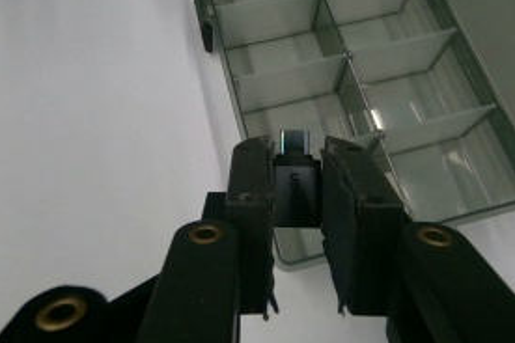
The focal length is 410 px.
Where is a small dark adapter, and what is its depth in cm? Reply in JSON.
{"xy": [295, 166], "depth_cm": 10.2}
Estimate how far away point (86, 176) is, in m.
0.238
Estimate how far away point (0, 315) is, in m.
0.210
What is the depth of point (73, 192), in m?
0.235
